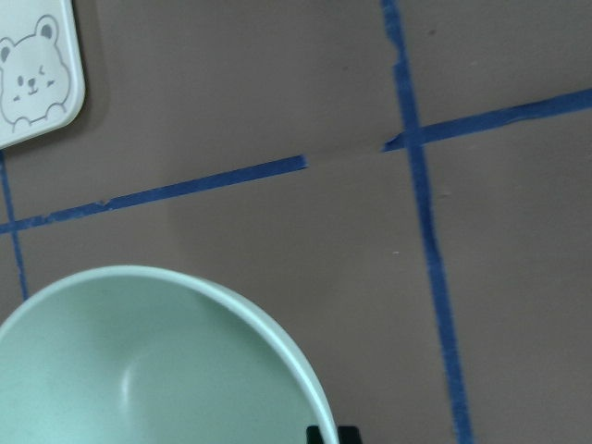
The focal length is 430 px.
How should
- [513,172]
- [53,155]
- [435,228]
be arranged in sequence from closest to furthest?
1. [513,172]
2. [435,228]
3. [53,155]

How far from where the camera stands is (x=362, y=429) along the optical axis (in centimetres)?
28.8

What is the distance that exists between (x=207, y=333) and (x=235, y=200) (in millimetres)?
139

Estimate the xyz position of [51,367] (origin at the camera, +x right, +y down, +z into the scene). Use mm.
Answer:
(-109, 65, 189)

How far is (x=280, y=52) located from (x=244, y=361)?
20.4 centimetres

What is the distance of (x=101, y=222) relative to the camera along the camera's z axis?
376 millimetres

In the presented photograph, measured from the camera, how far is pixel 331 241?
0.29 meters

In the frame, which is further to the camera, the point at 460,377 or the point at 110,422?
the point at 460,377

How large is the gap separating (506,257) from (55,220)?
380 mm

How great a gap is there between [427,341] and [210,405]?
140mm

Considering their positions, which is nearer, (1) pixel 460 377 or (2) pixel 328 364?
(1) pixel 460 377

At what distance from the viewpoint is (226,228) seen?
0.32 m

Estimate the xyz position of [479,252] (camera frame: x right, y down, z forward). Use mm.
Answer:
(106, 18, 248)

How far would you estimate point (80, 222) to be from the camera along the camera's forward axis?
38.7cm

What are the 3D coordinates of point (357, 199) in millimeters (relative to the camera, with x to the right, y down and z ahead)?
(39, -14, 277)

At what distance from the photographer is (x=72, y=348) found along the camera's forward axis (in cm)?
19.1

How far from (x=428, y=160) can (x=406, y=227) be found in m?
0.04

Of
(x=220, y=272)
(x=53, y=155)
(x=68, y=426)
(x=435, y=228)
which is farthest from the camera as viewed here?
(x=53, y=155)

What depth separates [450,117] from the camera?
9.81 inches

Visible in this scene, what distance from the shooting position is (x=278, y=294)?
0.31 meters

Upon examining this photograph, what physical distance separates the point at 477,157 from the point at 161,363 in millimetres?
200

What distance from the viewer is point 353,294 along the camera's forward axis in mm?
283

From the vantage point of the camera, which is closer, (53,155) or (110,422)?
(110,422)
